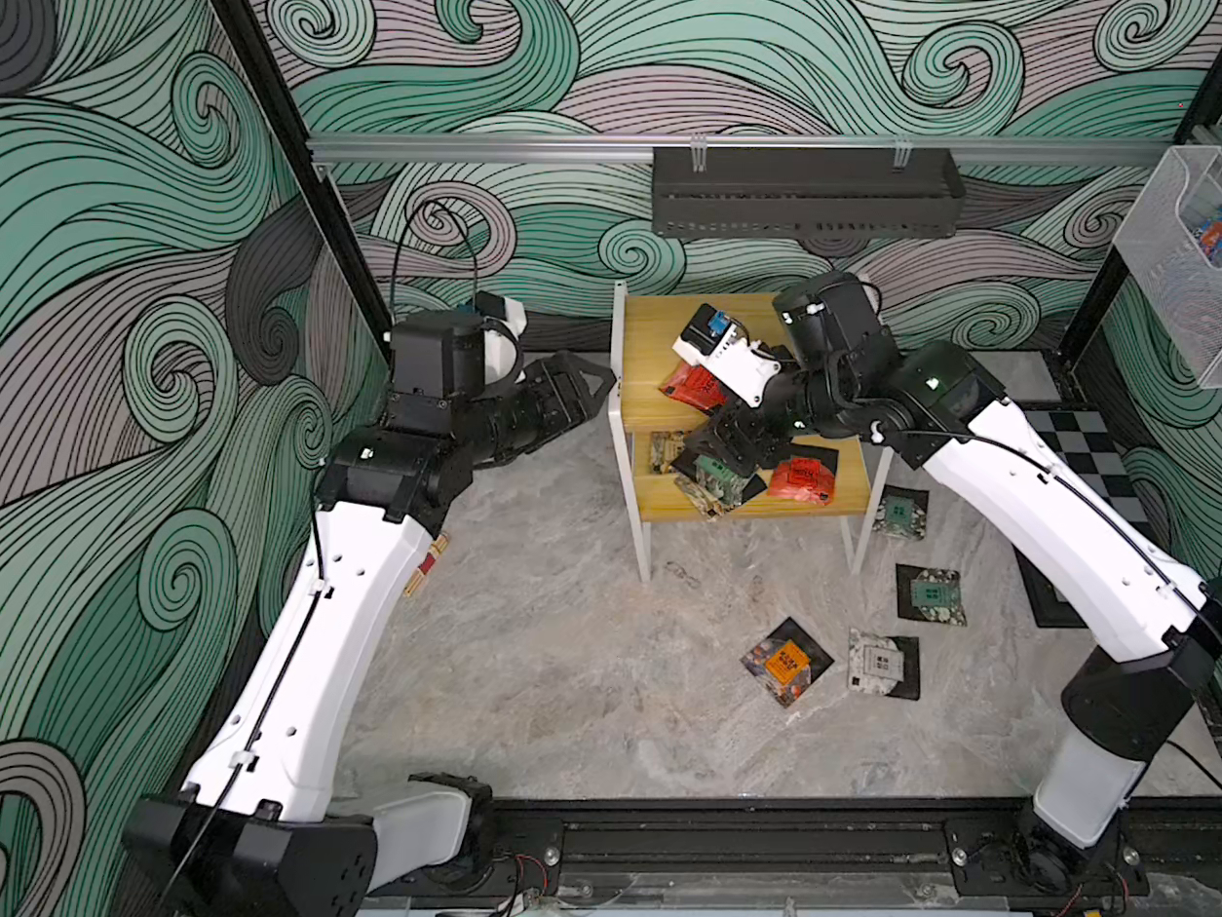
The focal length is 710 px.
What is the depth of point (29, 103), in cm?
59.7
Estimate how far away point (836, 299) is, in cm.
51.1
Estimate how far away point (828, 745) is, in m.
0.83
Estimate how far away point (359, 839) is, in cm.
42.9
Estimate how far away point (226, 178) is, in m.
0.84
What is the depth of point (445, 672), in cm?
88.4
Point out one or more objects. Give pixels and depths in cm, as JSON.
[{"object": "jasmine tea bag", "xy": [923, 592], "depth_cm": 94.7}, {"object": "jasmine tea bag front", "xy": [901, 512], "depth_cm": 102.2}, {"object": "black base rail", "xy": [824, 852], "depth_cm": 76.6}]
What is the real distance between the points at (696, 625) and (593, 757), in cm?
20.0
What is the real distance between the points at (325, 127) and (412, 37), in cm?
19.4
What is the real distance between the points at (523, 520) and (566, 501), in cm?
6.7
